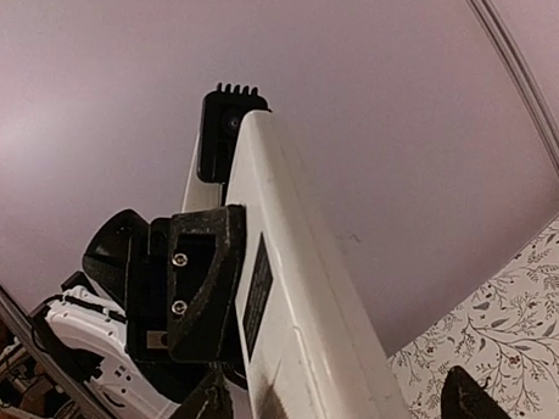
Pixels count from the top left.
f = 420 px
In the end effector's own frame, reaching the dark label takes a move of two centimetres left, two centimetres up and two centimetres forward.
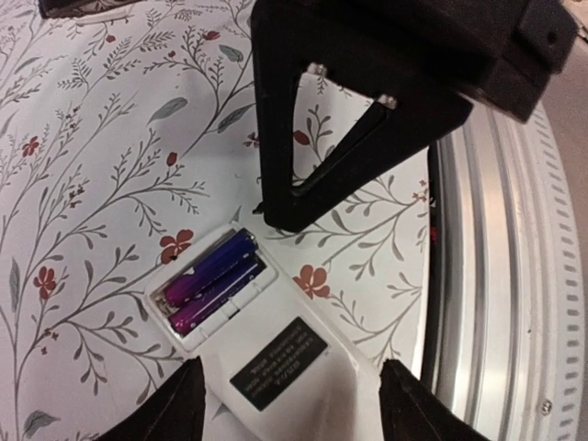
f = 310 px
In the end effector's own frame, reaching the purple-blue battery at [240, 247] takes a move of two centimetres left, two centimetres up and four centimetres forward.
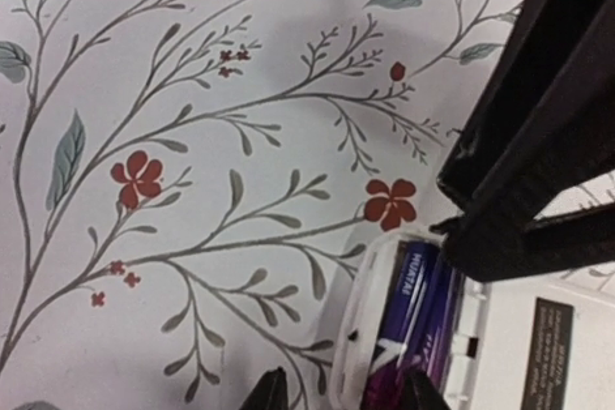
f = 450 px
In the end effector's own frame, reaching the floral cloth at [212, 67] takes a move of four centimetres left, six centimetres up and seven centimetres forward.
